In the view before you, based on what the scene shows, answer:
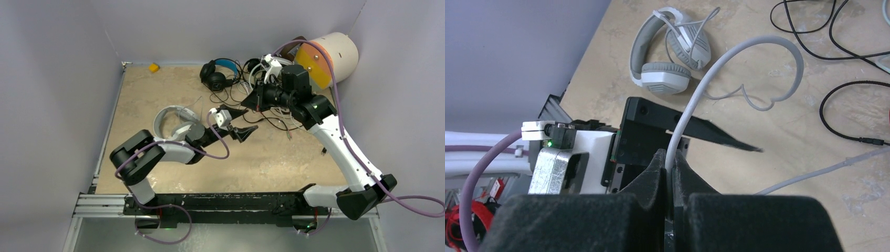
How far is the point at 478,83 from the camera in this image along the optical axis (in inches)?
23.79

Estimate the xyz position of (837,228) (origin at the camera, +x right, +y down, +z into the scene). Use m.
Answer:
(0.256, 0.153, 0.349)

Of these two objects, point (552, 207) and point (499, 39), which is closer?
point (552, 207)

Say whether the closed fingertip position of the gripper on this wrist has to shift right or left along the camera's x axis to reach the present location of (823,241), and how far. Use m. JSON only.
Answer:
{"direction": "right", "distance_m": 0.022}

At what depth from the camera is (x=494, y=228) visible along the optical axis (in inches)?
1.25

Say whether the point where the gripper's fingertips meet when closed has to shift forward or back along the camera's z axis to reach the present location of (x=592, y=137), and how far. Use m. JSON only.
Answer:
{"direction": "forward", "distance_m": 0.042}

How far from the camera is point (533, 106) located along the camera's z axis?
0.752 m

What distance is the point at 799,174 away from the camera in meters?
0.384

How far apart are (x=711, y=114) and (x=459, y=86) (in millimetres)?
643

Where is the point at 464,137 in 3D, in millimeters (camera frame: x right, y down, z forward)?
(-251, 10, 273)

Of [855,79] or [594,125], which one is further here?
[855,79]

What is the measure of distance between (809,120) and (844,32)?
15.5 centimetres

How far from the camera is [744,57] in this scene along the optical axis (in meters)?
0.455

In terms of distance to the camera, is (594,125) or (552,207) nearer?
(552,207)

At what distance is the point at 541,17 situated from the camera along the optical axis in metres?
0.620

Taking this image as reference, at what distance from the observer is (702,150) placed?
47.7 cm

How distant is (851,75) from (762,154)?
7.46 inches

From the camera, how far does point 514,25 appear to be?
58.7cm

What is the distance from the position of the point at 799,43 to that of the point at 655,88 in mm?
278

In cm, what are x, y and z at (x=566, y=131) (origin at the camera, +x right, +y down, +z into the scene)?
(-7.9, 0.1, 17.0)

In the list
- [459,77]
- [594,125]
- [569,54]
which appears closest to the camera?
[594,125]

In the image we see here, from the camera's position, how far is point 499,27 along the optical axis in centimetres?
56.9

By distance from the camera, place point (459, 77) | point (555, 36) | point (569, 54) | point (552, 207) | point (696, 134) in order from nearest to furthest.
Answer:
1. point (552, 207)
2. point (696, 134)
3. point (459, 77)
4. point (555, 36)
5. point (569, 54)

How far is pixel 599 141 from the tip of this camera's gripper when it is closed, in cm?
7.5

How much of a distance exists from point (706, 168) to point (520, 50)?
0.600 meters

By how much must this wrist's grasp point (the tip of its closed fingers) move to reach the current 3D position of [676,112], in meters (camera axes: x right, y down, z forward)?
(0.006, -0.032, 0.061)

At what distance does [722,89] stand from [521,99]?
624 millimetres
